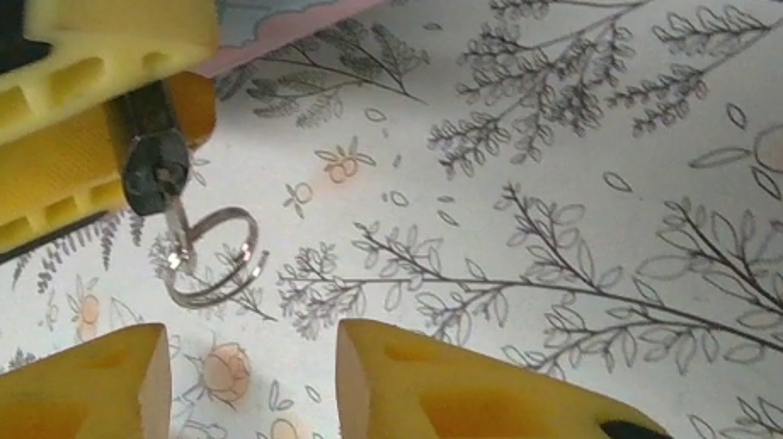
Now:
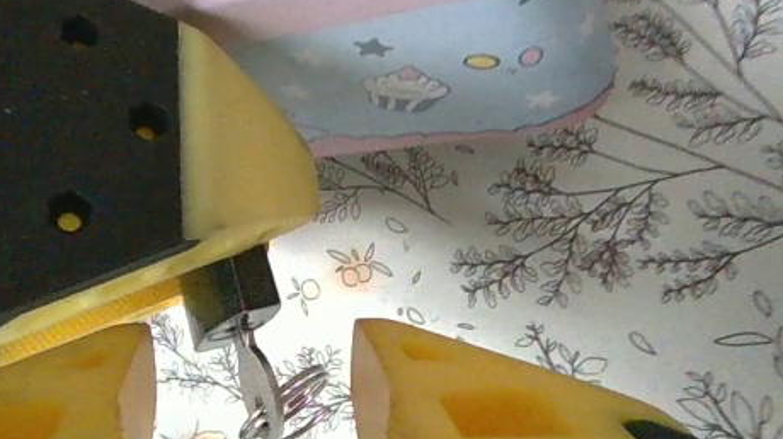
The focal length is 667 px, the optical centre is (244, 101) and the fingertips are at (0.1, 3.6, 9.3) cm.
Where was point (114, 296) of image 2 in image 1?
[12, 132]
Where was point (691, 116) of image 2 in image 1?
out of view
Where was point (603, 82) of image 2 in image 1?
out of view
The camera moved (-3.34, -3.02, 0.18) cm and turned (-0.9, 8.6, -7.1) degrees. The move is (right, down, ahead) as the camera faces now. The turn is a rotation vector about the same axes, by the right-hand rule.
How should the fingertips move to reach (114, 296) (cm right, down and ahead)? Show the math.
Same point in image 1: (12, 132)
Lens distortion: small
Without the rotation = (12, 132) rotated by (0.9, -8.6, 7.1) degrees = (-109, 86)
Shift in x = -109 - 114 = -223 px
Pixels from centre = -109 - 244 = -353 px
Depth = (focal length × move right - pixels from centre × move ahead) / shift = (667 × (-3.34) - (-353) × 0.18) / (-223) = (-2227.78 - (-63.54)) / (-223) = -2164.24 / (-223) = 9.7 cm
Right of the camera = (x - centre x) × depth / focal length = (114 - 244) × 9.7 / 667 = -1.9 cm
Down from the camera = (y - centre y) × depth / focal length = (296 - 101) × 9.7 / 667 = 2.8 cm
From the fingertips = (right, down, depth) - fingertips = (-1.9, 2.8, 9.7) - (0.1, 3.6, 9.3) = (-2.0, -0.8, 0.4) cm
Between the fingers? maybe
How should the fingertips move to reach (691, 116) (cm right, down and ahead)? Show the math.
Same point in image 1: out of view, so can't triangulate
Estimated depth ≈ 14.9 cm
Right of the camera = (x - centre x) × depth / focal length = (691 - 244) × 14.9 / 667 = 10.0 cm
Down from the camera = (y - centre y) × depth / focal length = (116 - 101) × 14.9 / 667 = 0.3 cm
From the fingertips = (right, down, depth) - fingertips = (10.0, 0.3, 14.9) - (0.1, 3.6, 9.3) = (9.9, -3.3, 5.6) cm
Between the fingers? no
